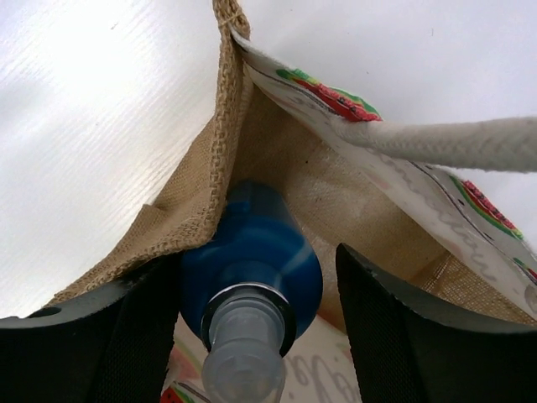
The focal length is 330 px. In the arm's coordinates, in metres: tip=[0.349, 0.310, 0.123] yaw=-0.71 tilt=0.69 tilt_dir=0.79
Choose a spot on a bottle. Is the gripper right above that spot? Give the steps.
Bottle: pixel (252, 283)
Where the gripper would land: (260, 248)
Error right in the picture ≈ -0.005 m
Error up in the picture ≈ 0.004 m
Picture right, in the arm's axes = (cos(yaw), sin(yaw)) = (cos(-0.71), sin(-0.71)) = (0.758, -0.652)
Picture up, in the arm's axes = (-sin(yaw), cos(yaw)) = (0.652, 0.758)
Move = error right * picture right + error up * picture up = -0.005 * (0.758, -0.652) + 0.004 * (0.652, 0.758) = (-0.001, 0.006) m
Target = tip + move = (0.349, 0.310) + (-0.001, 0.006) = (0.348, 0.316) m
Distance to move = sqrt((-0.001)^2 + 0.006^2) = 0.006 m
Lined up (within 0.02 m)? 0.006 < 0.02, so yes
